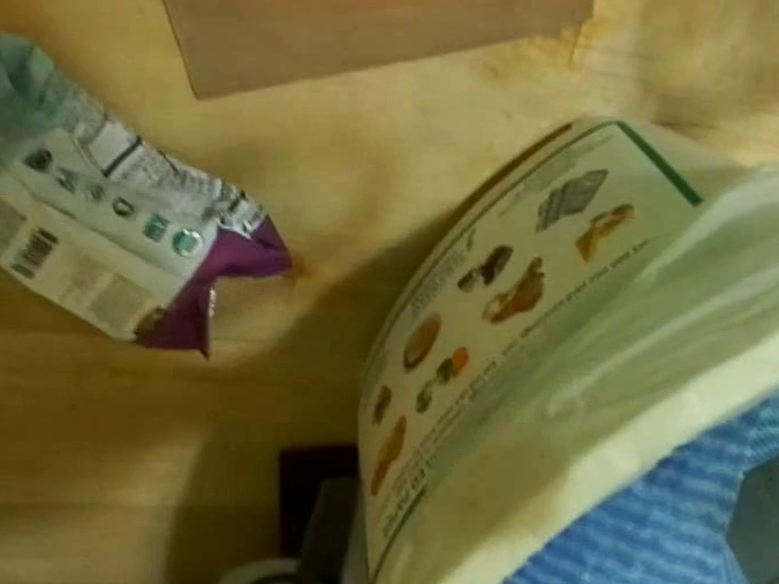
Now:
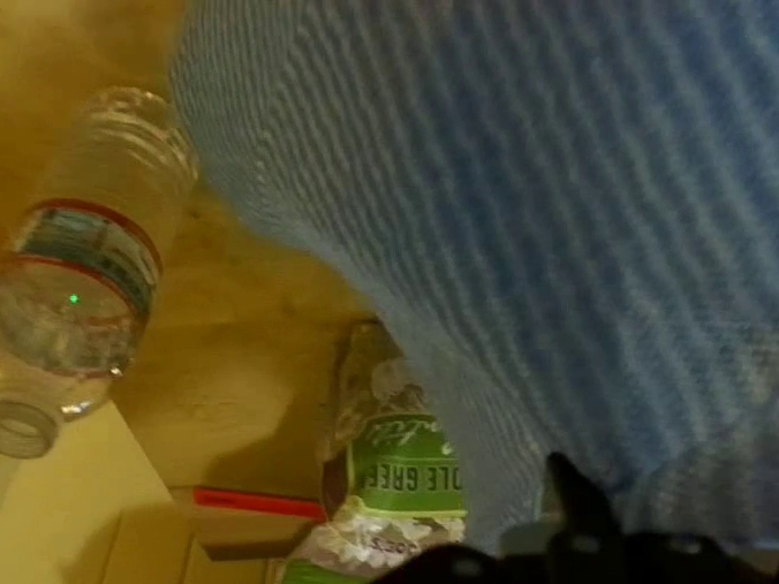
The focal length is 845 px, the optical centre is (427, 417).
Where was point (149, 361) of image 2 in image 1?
out of view
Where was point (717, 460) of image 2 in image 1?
moved
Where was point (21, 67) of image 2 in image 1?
out of view
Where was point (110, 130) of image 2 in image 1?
out of view
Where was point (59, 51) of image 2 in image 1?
out of view
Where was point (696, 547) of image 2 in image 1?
on the gripper
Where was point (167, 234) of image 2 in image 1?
out of view
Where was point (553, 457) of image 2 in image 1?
moved
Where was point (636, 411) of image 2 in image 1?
moved
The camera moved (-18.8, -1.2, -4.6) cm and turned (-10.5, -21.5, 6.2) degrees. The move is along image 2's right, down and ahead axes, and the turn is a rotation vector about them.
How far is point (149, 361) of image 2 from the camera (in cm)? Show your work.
Match in image 1: out of view, so can't triangulate
Estimated depth ≈ 54.8 cm
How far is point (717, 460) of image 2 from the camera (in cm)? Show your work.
Match in image 1: it moved, so can't triangulate
Estimated depth ≈ 13.8 cm
